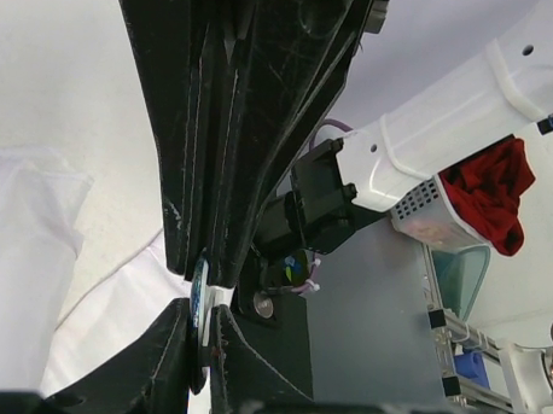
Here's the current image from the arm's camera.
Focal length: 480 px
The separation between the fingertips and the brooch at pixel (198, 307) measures 2.0 cm.
